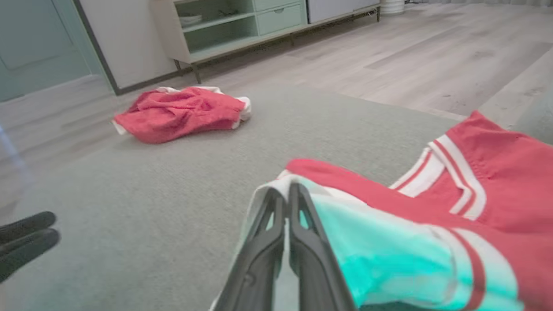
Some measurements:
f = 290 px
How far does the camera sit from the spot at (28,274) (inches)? I'd say 9.7 in.
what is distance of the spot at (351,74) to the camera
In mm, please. Close to 1618 mm.
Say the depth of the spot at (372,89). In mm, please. The depth is 1397 mm.
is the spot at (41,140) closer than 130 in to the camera Yes
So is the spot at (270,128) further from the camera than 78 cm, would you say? No
